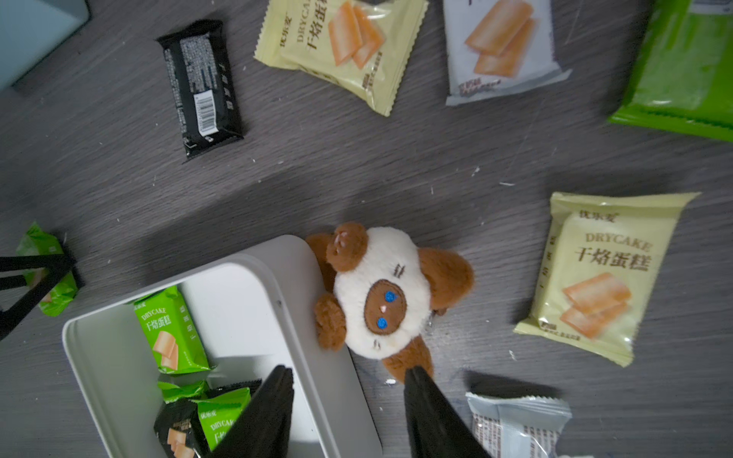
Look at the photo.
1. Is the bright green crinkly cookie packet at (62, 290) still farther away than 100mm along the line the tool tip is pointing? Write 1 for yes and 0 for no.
1
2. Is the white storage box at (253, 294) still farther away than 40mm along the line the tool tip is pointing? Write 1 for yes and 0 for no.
1
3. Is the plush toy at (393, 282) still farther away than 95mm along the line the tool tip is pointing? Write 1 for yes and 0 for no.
0
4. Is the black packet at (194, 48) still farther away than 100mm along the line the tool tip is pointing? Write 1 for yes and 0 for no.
1
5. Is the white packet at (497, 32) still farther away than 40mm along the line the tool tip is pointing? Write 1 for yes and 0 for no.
1
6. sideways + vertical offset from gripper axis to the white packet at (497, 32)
To center the white packet at (497, 32) on the tool axis, the gripper moves 66mm to the right and 112mm up.
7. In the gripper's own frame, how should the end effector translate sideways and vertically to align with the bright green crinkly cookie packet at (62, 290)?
It's 278mm to the left and 67mm down.
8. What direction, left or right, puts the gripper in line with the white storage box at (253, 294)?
I'm going with left.
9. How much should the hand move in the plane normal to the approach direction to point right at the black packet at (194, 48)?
In the gripper's frame, pointing the fingers straight at the black packet at (194, 48) calls for a shift of 109mm to the left and 112mm up.
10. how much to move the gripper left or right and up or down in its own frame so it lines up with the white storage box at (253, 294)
The gripper should go 83mm to the left and 45mm down.
